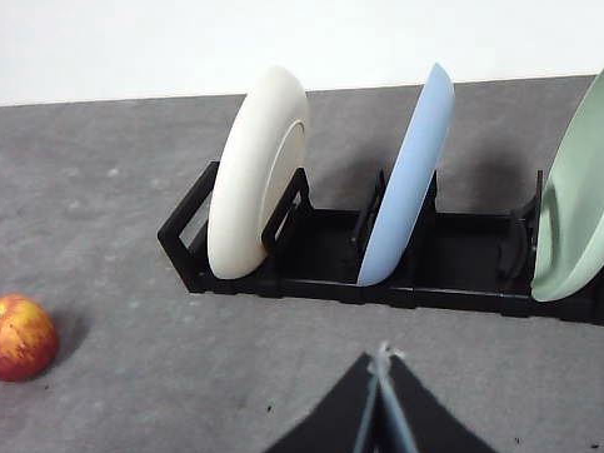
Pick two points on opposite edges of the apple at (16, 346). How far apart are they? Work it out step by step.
Actual size: about 7.5 cm
Endpoints: (16, 294), (16, 379)
Size in the image = 379 - 294 = 85 px
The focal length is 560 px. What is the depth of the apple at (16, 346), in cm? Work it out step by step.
Distance = focal length * actual size / size in the image = 560 * 7.5 / 85 = 49.4 cm
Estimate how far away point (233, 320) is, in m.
0.53
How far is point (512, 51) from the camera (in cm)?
75.1
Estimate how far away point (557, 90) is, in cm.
73.2
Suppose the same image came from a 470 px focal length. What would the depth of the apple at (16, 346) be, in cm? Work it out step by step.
Distance = focal length * actual size / size in the image = 470 * 7.5 / 85 = 41.5 cm
